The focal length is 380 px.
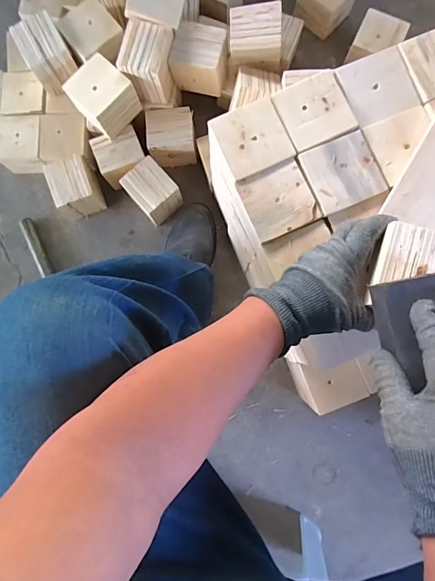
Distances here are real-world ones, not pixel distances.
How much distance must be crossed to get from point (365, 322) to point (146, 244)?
528 mm

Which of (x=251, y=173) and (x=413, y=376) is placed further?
(x=251, y=173)

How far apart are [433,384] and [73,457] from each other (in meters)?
0.272

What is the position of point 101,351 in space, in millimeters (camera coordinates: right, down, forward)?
(-94, 49, 305)

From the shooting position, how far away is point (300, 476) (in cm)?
74.9

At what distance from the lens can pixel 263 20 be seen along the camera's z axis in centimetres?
66.5

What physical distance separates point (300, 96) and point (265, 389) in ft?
1.717

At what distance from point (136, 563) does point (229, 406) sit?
12.5 cm

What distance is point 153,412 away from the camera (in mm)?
269

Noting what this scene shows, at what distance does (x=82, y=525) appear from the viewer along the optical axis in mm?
195

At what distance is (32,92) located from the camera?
79.8 centimetres

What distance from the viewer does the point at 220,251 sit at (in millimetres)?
788

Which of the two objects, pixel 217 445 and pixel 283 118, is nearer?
pixel 283 118

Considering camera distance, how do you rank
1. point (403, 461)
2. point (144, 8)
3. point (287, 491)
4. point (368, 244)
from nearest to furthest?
point (403, 461) → point (368, 244) → point (144, 8) → point (287, 491)

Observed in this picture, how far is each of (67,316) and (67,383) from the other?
2.01 inches

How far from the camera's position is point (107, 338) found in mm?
309

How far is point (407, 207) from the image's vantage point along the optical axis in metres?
0.479

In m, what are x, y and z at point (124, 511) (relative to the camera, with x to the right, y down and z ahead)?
(-0.055, 0.130, 0.223)

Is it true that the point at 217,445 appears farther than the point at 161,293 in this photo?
Yes

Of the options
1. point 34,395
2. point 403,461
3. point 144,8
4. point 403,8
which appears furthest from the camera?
point 403,8

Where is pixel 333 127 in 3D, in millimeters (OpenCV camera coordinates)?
(156, -218, 506)

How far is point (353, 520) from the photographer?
0.752 m

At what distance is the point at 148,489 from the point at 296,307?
0.212 metres
